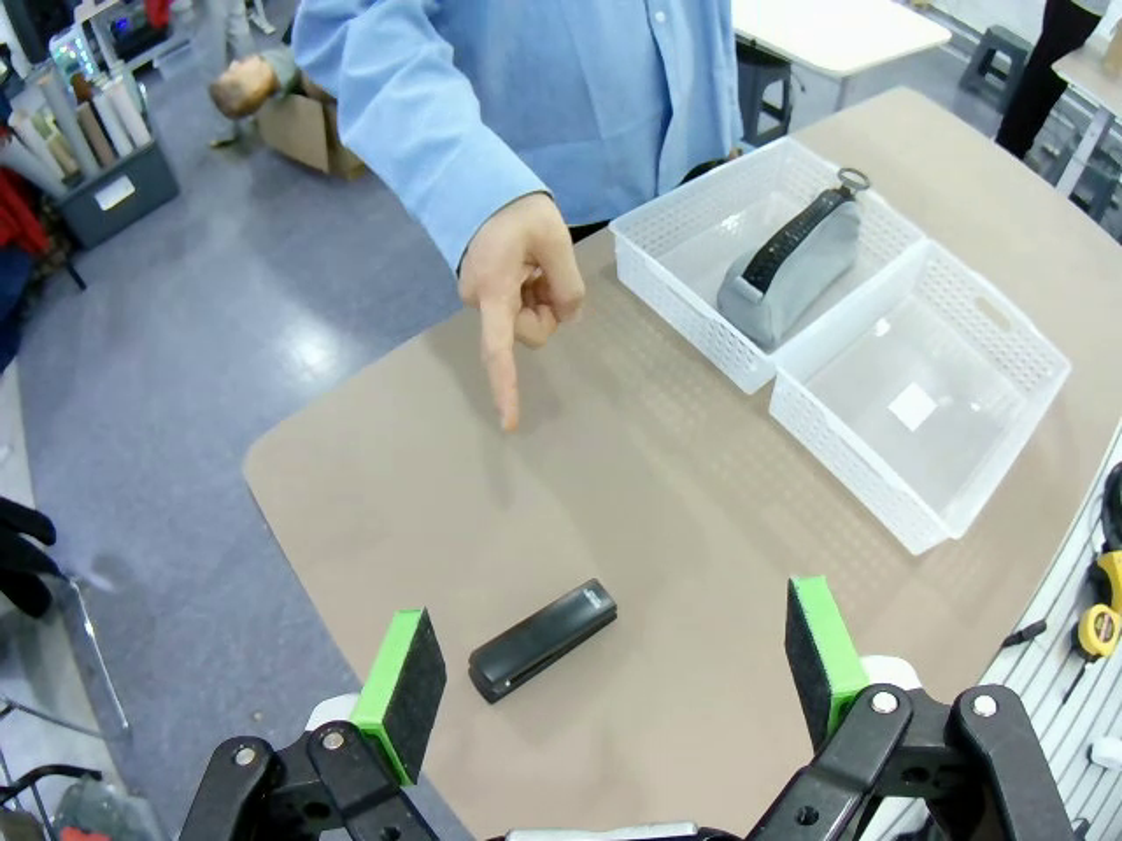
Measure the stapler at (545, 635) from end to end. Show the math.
Physical size ≈ 11.7 cm
Endpoints: (474, 683), (608, 594)
Size in the image = √((608 − 474)² + (683 − 594)²) = 161 px
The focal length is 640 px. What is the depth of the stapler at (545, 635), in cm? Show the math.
Distance from the camera = focal length × physical size ÷ size in the image = 640 × 11.7 ÷ 161 = 46.5 cm
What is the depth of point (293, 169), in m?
2.260
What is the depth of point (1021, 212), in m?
0.745
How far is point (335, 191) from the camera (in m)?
2.161
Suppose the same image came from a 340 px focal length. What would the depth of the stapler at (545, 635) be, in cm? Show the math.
Distance from the camera = focal length × physical size ÷ size in the image = 340 × 11.7 ÷ 161 = 24.7 cm
